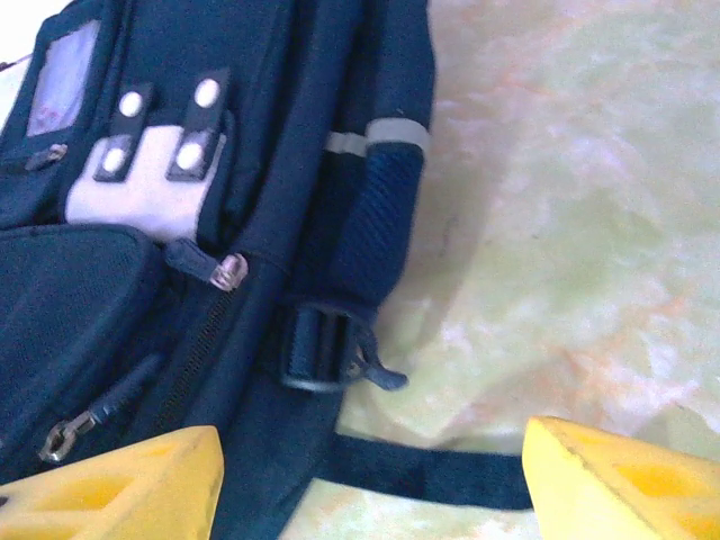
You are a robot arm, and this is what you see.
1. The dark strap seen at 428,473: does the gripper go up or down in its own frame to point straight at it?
down
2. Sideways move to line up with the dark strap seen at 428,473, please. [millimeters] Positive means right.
30
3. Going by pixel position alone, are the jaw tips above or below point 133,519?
above
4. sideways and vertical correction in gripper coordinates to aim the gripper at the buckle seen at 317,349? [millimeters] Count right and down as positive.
(-20, 29)
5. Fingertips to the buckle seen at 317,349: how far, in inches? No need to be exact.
3
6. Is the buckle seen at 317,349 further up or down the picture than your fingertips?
up
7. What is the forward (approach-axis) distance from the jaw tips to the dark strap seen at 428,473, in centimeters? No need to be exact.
9
